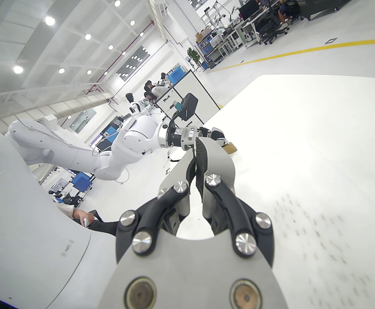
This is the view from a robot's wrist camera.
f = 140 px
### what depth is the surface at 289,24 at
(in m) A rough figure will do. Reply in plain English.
The surface at 289,24 sits about 3.47 meters away.

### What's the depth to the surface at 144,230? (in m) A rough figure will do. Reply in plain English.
About 0.07 meters from the camera.

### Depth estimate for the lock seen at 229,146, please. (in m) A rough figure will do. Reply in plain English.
It's about 0.41 meters away.

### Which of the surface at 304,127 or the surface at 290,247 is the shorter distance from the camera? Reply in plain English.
The surface at 290,247 is closest.

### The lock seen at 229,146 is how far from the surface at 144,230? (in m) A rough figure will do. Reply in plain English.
Around 0.37 meters.

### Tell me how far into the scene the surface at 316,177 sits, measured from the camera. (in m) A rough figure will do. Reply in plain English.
It's about 0.22 meters away.

